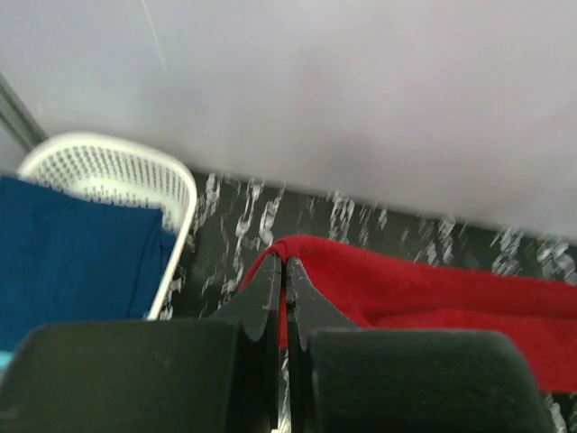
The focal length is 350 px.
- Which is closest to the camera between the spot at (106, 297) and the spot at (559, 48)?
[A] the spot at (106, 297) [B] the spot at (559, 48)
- B
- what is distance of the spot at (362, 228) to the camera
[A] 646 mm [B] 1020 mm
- A
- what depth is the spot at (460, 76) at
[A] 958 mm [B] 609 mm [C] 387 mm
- C
